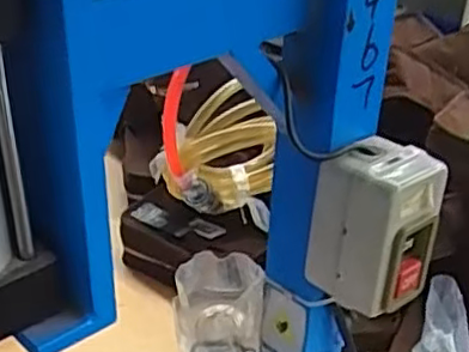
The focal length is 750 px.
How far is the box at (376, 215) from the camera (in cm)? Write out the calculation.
Opposite edges: (389, 139), (354, 311)
Physical size ≈ 9.5 cm
Size in pixels = sqrt((389 - 354)^2 + (311 - 139)^2) = 176 px
Distance = focal length * physical size / size in pixels = 750 * 9.5 / 176 = 40.5 cm
